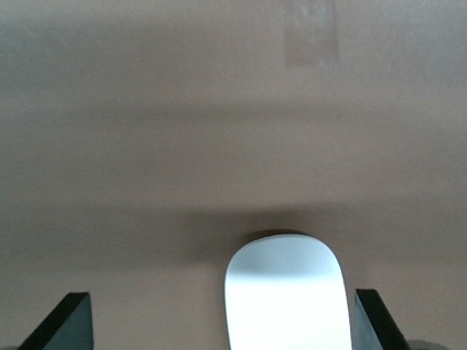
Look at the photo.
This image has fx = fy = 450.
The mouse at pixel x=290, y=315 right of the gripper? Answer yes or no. yes
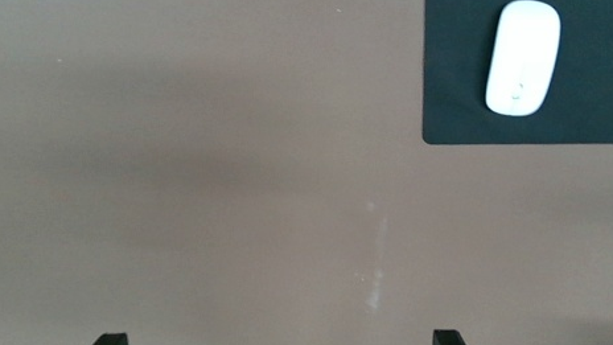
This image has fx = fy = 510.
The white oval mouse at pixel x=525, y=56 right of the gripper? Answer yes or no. yes
